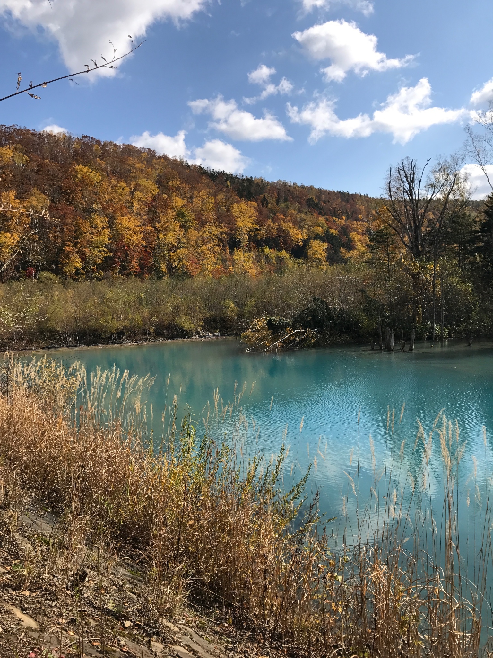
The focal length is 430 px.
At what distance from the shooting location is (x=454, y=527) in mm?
4012

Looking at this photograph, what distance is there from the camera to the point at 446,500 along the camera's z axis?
3725mm

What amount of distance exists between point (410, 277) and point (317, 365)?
8964 mm

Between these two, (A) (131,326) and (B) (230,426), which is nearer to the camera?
(B) (230,426)

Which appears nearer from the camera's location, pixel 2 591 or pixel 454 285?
pixel 2 591

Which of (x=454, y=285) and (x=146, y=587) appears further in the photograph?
(x=454, y=285)

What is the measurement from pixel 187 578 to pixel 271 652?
0.76 meters

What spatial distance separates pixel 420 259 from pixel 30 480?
23.5m

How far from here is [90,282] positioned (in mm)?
34875

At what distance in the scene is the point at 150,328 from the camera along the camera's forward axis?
32156 mm

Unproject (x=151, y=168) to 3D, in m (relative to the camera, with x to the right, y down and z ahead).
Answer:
(-12.99, -21.80, 58.44)

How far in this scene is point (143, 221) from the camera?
154 ft

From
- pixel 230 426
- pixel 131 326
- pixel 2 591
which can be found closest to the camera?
pixel 2 591

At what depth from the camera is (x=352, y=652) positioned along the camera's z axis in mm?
2373

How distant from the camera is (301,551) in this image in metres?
3.25

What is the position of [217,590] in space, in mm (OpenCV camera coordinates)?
(-196, 1762, 2900)

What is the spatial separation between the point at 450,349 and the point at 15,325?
18.4 metres

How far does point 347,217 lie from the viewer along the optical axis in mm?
67312

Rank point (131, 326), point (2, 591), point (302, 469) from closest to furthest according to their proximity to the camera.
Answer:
point (2, 591) → point (302, 469) → point (131, 326)

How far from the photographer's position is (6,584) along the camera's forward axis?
209 centimetres

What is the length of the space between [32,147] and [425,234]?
43.6m

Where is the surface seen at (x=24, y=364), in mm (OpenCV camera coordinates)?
(-3620, 574, 7020)

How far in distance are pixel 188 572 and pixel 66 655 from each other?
1.33 meters
